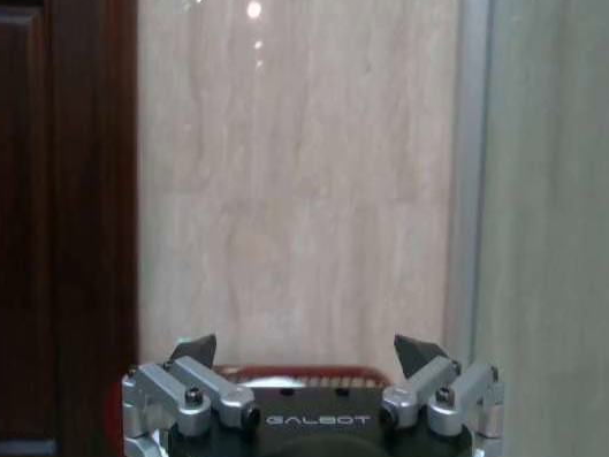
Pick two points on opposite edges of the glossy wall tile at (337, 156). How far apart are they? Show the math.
True size ≈ 49.5 cm
Edges: (139, 156), (450, 156)
Size in the image = 450 − 139 = 311 px
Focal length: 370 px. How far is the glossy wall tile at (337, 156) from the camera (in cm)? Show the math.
Distance = focal length × true size / size in the image = 370 × 49.5 / 311 = 58.9 cm
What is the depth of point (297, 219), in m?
0.597
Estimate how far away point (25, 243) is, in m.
0.681
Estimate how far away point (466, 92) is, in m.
0.576
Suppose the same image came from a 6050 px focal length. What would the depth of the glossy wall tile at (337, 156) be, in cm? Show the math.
Distance = focal length × true size / size in the image = 6050 × 49.5 / 311 = 962.9 cm
